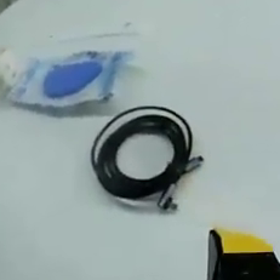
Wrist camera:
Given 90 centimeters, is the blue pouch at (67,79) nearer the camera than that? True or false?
True.

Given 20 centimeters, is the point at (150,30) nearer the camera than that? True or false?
False.

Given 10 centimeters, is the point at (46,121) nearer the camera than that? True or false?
False.

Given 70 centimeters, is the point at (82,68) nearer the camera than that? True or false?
True.

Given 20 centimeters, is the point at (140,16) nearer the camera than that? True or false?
False.

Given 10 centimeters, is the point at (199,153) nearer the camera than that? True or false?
False.

